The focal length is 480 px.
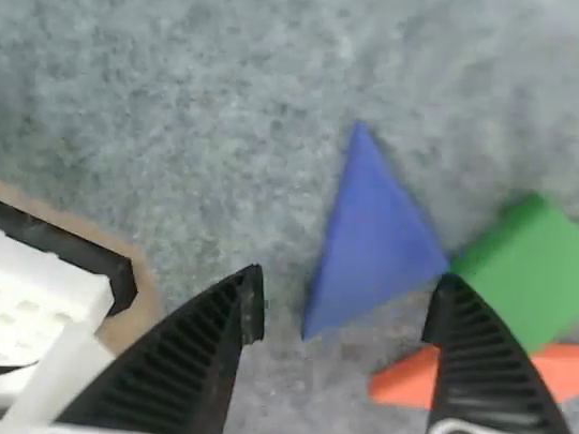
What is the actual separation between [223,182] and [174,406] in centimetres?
6.1

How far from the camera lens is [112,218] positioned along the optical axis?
0.439 ft

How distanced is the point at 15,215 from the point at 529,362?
0.428 ft

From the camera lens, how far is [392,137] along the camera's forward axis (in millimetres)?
119

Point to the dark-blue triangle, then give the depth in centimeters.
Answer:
[373,239], 13.0 centimeters

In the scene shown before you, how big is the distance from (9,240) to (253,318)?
71 mm

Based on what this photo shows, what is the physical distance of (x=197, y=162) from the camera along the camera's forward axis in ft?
0.410

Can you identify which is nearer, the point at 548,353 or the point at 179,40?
the point at 179,40

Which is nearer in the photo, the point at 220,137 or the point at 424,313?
the point at 220,137

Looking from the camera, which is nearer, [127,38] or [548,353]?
[127,38]

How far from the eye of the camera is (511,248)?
122 millimetres

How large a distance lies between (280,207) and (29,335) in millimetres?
75

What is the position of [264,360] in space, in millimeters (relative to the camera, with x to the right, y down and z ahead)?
(-8, 46, 156)

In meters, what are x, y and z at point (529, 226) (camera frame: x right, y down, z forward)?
(0.060, 0.002, 0.120)

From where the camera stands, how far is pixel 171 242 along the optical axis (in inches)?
5.38

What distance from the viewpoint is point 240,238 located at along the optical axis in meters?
0.135

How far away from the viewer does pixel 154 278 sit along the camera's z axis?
5.63 inches

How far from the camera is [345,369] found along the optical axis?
6.12 inches
